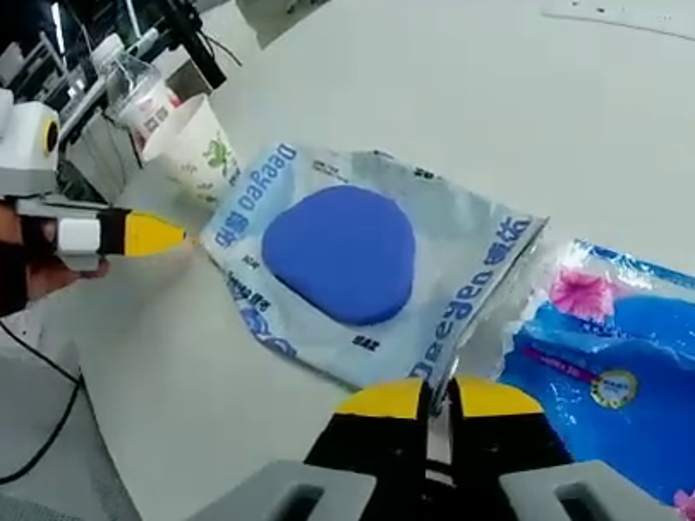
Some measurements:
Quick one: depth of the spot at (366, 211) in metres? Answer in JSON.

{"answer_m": 0.197}

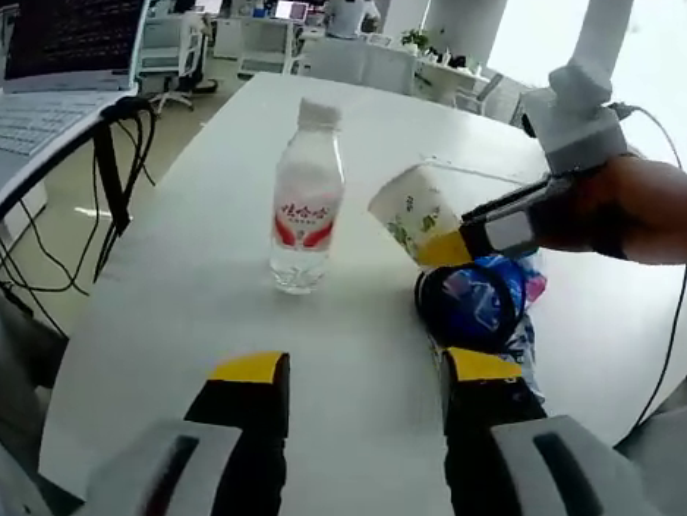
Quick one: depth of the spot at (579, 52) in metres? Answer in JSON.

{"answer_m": 1.924}

